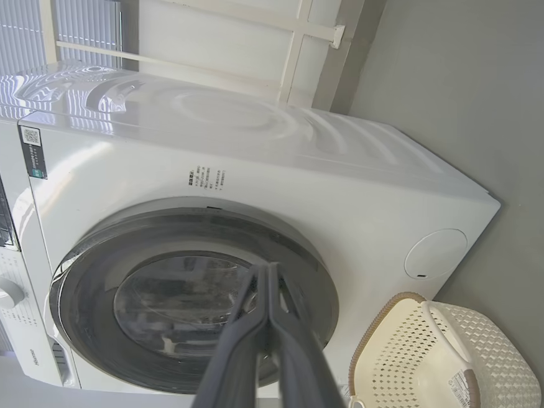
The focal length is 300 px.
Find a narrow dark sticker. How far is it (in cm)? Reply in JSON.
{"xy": [33, 152], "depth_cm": 34.8}
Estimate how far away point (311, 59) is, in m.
1.05
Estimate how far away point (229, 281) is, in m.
0.49
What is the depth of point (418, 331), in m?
0.54
